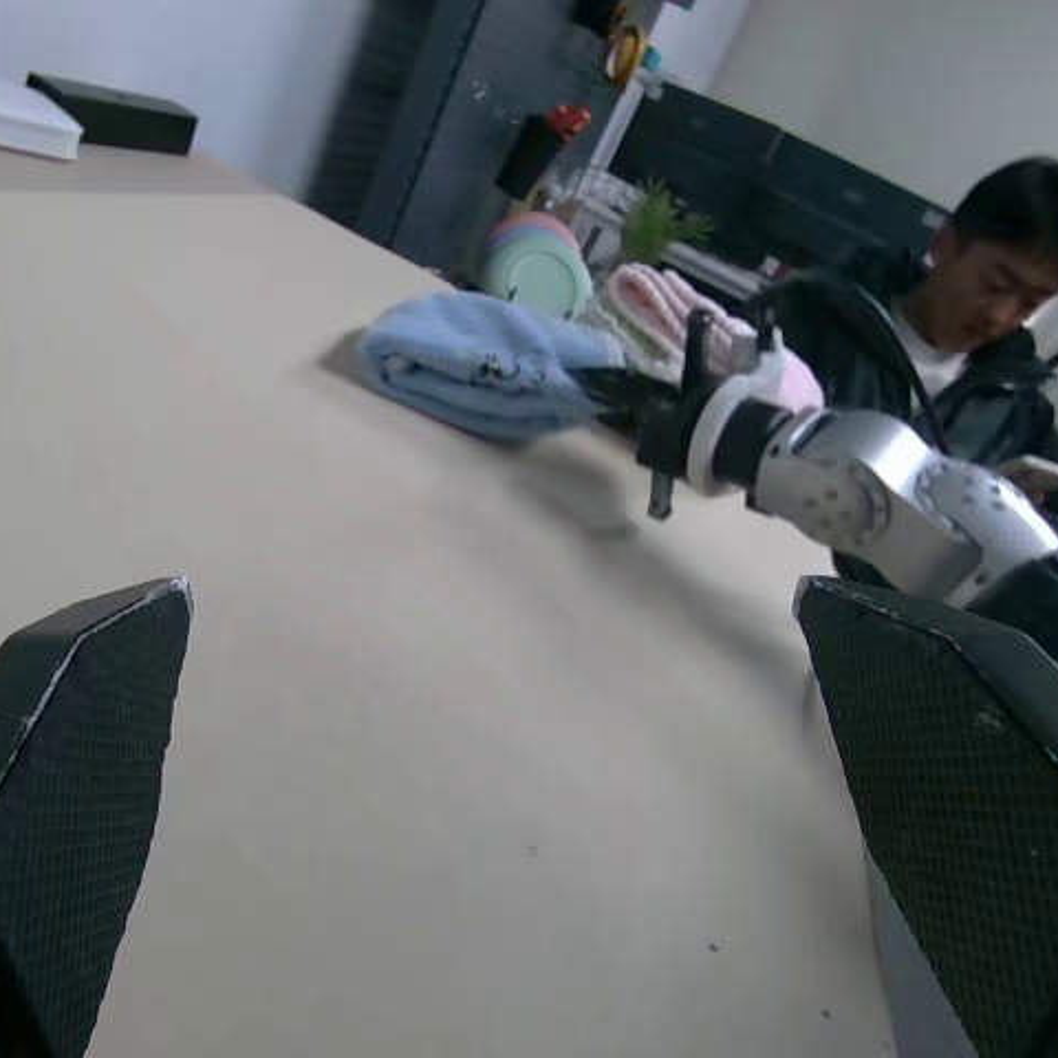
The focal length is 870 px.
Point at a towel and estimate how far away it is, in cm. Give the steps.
Location: (474, 362)
Endpoints: (369, 328), (596, 401)
Span in the image = √((596 − 369)² + (401 − 328)²) = 238 px
True span ≈ 14.1 cm
Depth = focal length × true span / span in the image = 870 × 14.1 / 238 = 51.5 cm
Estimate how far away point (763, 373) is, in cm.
45.9
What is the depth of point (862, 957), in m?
0.279
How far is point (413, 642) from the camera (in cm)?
32.1
